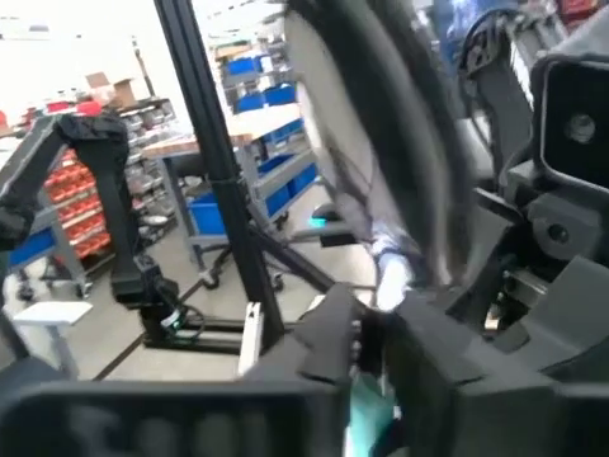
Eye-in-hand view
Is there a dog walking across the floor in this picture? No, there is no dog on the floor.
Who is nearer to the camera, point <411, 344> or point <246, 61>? point <411, 344>
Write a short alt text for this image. A tilted, partly blurred view past black robotic equipment into a workshop with shelves of red and blue bins.
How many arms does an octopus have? An octopus has eight arms.
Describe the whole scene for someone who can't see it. The camera looks at a tilted angle across a bright workshop, with dark, blurry gripper parts filling the bottom of the view. A black robot arm and a black metal frame stand on the left, and more black machinery is on the right. Behind them are carts and shelves holding many red and blue bins.
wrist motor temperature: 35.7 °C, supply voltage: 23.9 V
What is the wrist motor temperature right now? 35.7 °C
